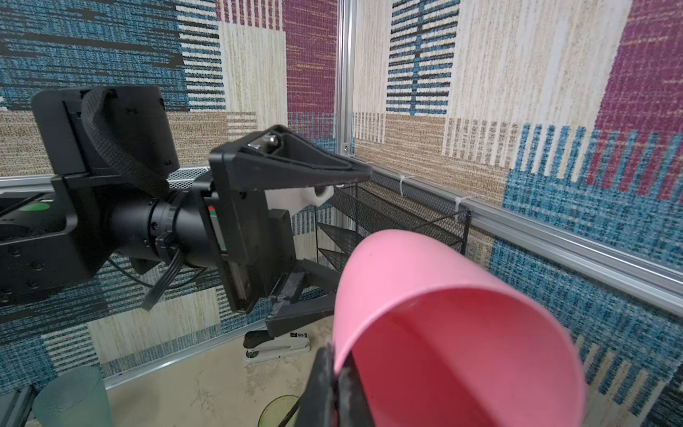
Q: What's the depth of the spot at pixel [264, 86] in this frame (m)?
A: 0.594
Q: Which sits closer to the camera, the spot at pixel [18, 387] or the spot at pixel [649, 348], in this frame?
A: spot at pixel [649, 348]
Q: depth of the spot at pixel [339, 372]
Measure in m.
A: 0.080
